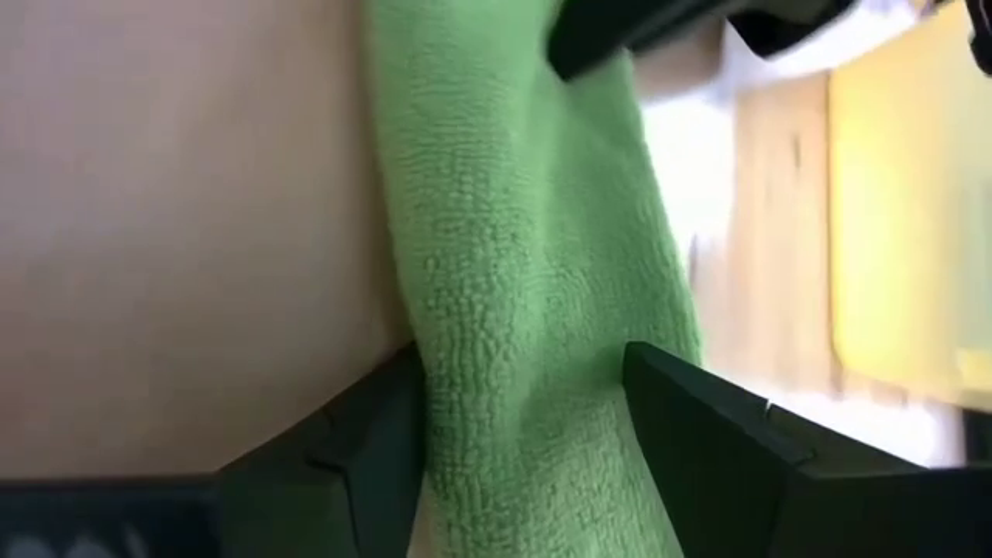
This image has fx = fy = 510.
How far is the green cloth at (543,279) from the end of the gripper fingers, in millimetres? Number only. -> 19
